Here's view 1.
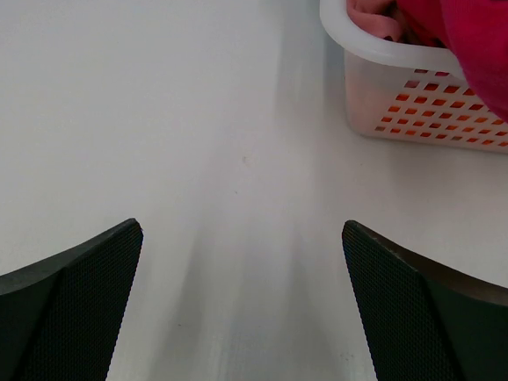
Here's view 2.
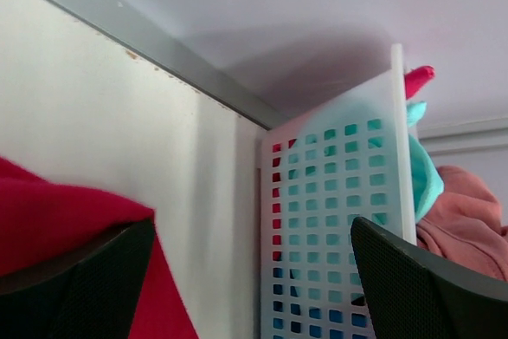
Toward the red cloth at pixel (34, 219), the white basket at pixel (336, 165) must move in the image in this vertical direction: down.
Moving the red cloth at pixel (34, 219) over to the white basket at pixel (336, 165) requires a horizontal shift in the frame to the right.
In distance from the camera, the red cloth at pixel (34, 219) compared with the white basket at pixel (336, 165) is closer.
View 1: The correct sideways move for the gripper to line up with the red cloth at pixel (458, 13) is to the right.
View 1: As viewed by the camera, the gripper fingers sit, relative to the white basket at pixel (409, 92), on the left.
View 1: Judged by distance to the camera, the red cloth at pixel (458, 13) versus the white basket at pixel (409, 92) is closer.
